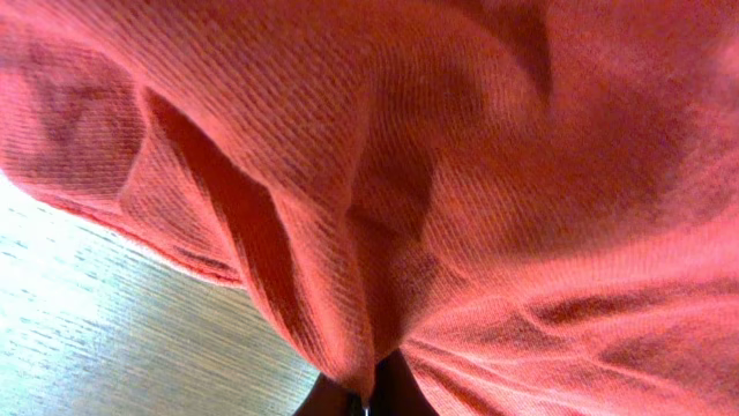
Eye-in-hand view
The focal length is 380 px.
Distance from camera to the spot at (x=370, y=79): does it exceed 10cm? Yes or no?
No

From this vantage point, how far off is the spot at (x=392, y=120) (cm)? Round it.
7cm

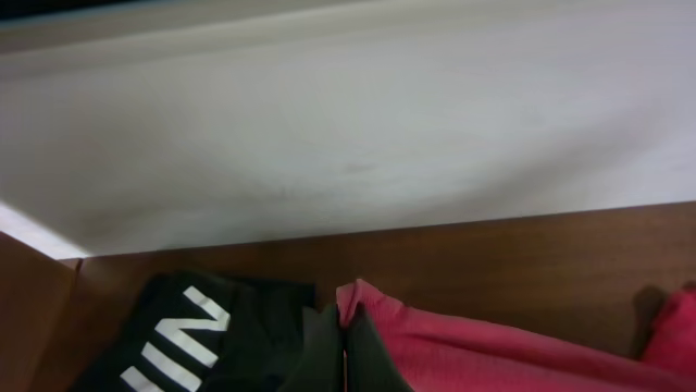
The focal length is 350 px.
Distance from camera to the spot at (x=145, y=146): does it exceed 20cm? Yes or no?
Yes

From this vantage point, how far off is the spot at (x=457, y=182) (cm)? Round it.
50cm

